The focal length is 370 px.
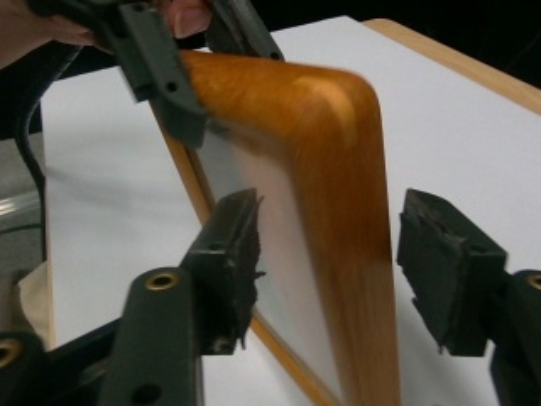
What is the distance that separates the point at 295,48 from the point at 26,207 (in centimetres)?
109.6

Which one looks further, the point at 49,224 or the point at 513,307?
the point at 49,224

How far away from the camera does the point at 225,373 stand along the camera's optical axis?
0.23m

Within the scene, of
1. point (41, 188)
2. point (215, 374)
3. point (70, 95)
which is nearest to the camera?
point (215, 374)

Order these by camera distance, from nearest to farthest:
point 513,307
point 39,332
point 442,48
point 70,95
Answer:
point 513,307 < point 39,332 < point 70,95 < point 442,48

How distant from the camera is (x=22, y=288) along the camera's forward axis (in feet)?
1.14

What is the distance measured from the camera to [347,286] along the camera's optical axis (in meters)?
0.09

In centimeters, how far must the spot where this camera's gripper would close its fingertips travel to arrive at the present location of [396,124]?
32.6

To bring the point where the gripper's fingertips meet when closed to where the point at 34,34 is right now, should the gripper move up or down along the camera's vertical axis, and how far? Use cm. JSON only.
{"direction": "up", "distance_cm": 12.1}

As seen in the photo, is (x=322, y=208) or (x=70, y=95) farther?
(x=70, y=95)

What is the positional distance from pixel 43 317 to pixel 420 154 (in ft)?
1.24

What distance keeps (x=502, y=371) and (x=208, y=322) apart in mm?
55

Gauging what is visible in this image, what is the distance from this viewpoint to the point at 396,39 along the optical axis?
23.24 inches

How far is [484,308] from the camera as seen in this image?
0.07 metres

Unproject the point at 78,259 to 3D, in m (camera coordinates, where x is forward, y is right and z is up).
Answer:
(0.300, -0.152, -0.045)

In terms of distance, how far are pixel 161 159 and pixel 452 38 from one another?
1.37m

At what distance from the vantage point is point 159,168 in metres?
0.38

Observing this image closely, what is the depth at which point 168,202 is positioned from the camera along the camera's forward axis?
1.117 feet

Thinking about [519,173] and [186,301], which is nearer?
[186,301]

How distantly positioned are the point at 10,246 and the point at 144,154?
1.04m

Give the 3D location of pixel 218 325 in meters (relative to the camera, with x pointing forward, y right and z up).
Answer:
(0.074, -0.010, -0.025)

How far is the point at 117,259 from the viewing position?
0.974ft

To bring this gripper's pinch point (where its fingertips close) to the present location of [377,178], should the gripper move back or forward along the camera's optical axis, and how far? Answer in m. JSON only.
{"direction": "back", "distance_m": 0.024}

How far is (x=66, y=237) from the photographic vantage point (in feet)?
1.05

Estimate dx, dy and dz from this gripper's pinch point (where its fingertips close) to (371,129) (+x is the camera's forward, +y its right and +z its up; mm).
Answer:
(-29, 7, 23)

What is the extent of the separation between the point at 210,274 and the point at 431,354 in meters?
0.20

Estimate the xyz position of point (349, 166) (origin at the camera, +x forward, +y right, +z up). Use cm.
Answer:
(8.2, 1.8, 0.8)
